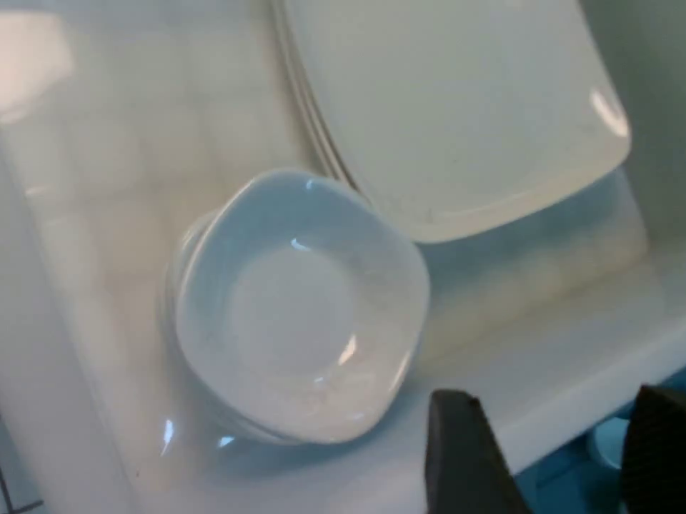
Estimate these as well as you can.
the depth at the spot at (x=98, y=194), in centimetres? The camera is 34.7 centimetres from the spot at (x=98, y=194).
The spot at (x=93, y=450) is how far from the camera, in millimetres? Approximately 202 millimetres.
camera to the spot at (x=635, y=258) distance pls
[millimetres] Approximately 530 millimetres.
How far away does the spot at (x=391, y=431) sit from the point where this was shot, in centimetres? About 31.7 centimetres from the camera.
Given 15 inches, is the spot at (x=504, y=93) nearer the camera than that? no
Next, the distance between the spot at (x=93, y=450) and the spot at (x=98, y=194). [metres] Somewhere around 0.182 metres.
